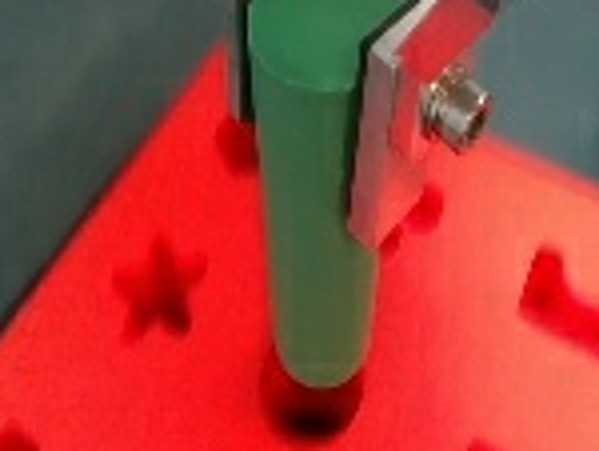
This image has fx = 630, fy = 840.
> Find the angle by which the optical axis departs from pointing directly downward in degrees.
41 deg
